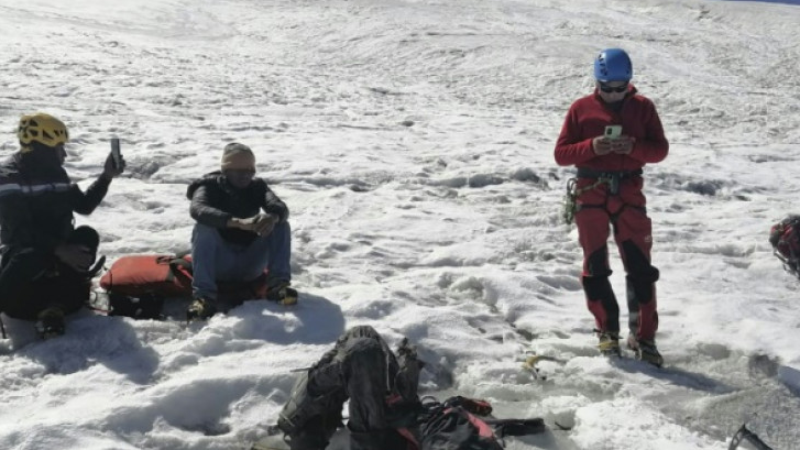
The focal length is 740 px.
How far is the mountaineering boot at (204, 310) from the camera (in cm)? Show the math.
Edge pixels: (187, 309), (218, 309)
Actual span: about 22.8 cm
Span in the image = 218 - 187 = 31 px
Distance = focal length * actual span / span in the image = 740 * 22.8 / 31 = 544.3 cm
